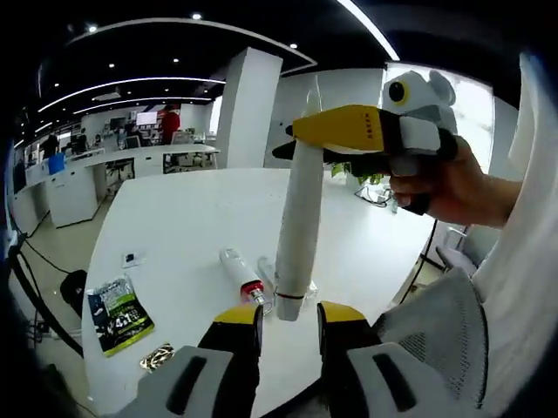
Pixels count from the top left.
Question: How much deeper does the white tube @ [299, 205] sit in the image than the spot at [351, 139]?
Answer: 0.028 meters

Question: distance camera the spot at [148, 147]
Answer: 2.254 meters

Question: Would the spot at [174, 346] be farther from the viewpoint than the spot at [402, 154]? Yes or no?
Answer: Yes

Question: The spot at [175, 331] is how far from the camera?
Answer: 0.198 meters

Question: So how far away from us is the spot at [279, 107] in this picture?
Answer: 3.326 meters

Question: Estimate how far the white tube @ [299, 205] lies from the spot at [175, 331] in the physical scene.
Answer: 0.260 meters

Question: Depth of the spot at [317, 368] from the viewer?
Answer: 0.190 meters

